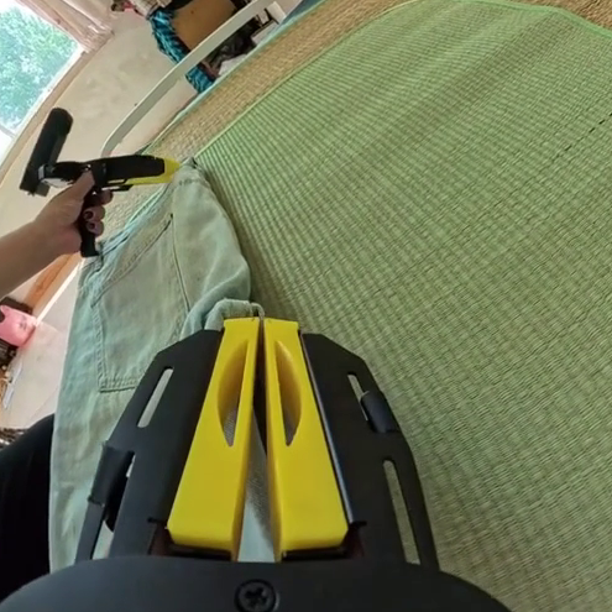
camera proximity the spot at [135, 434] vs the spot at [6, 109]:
spot at [135, 434]
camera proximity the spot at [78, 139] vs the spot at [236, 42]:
spot at [236, 42]
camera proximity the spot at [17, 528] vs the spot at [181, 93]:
spot at [17, 528]
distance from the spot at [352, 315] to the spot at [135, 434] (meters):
0.17
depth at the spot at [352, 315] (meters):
0.23
